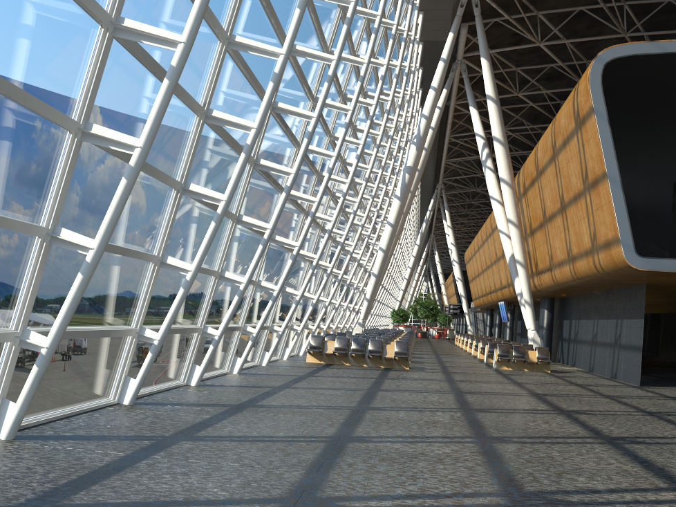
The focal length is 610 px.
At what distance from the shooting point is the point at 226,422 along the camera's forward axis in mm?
7878

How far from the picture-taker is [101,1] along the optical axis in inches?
250

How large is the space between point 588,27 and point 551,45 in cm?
232

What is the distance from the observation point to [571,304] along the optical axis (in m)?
26.7

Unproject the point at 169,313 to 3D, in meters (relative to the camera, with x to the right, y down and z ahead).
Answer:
(-2.46, 0.88, 8.85)

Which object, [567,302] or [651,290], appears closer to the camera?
[651,290]

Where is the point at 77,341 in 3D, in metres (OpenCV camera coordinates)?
(-3.26, 1.09, 7.51)

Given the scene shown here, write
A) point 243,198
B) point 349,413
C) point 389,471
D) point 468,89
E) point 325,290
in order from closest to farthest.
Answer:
point 389,471 < point 349,413 < point 243,198 < point 325,290 < point 468,89

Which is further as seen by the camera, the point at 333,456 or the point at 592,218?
the point at 592,218

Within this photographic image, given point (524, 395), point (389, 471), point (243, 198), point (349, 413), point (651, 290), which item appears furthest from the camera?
point (651, 290)

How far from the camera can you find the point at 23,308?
6296 millimetres

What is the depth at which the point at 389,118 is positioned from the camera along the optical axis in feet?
83.5

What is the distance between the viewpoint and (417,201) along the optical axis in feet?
180

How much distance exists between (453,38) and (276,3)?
1585cm

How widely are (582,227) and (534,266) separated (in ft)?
25.3

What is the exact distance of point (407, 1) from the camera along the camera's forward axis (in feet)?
75.6

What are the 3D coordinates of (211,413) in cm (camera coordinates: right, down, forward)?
(-180, 227, 850)

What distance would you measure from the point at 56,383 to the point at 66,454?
1.85 metres

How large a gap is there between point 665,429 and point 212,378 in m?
8.62

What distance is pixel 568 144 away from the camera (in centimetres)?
1769

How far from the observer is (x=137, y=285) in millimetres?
8669

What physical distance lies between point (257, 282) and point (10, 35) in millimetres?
9408
